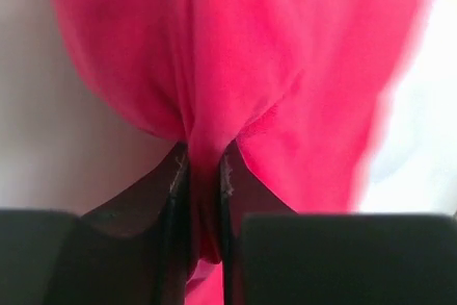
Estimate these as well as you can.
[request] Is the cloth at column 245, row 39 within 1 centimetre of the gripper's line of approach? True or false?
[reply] False
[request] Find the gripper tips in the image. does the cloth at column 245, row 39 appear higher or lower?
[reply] Higher
